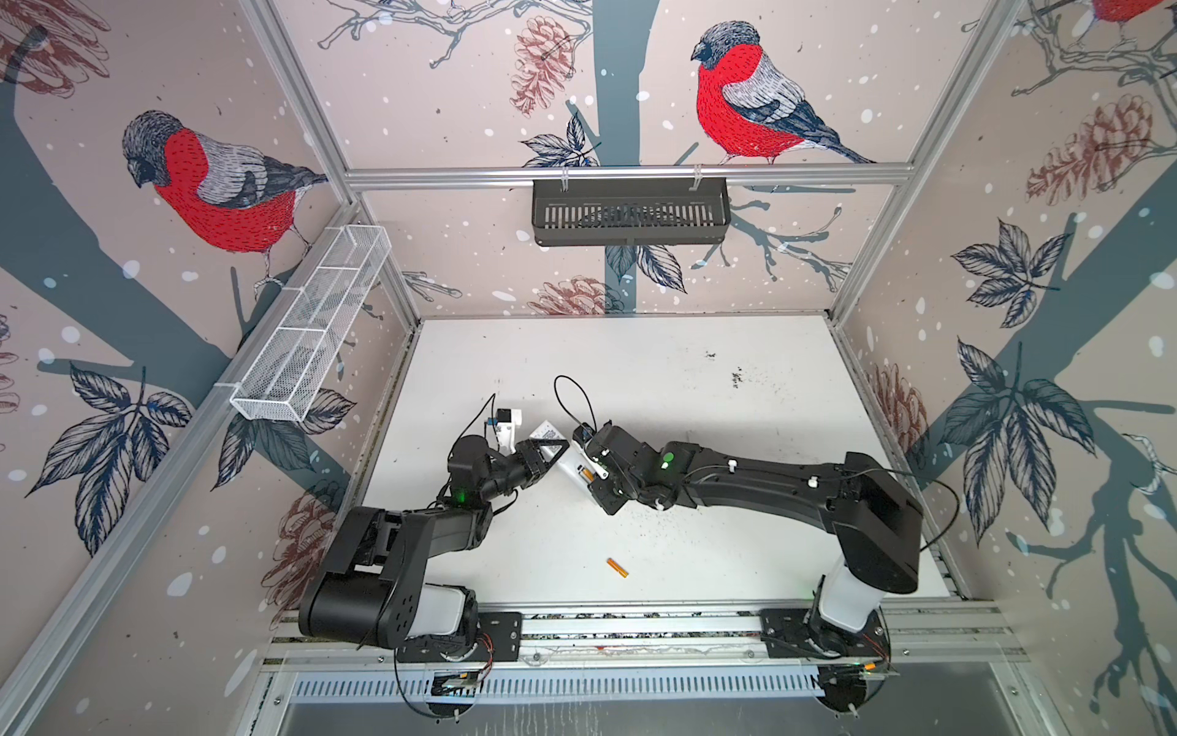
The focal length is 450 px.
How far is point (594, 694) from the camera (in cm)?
70.0
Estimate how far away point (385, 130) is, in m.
0.92
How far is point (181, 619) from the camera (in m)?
0.70
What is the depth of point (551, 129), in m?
0.92
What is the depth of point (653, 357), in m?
1.16
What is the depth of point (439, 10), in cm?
77.3
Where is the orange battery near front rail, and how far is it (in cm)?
(610, 561), 82.8 cm
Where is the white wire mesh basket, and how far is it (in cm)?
(288, 373), 73.3 cm
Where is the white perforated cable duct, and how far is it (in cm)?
(744, 685), 70.3 cm
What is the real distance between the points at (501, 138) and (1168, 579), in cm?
120.6
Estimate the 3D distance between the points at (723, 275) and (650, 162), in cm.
38.1
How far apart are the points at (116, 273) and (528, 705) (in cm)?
81.1
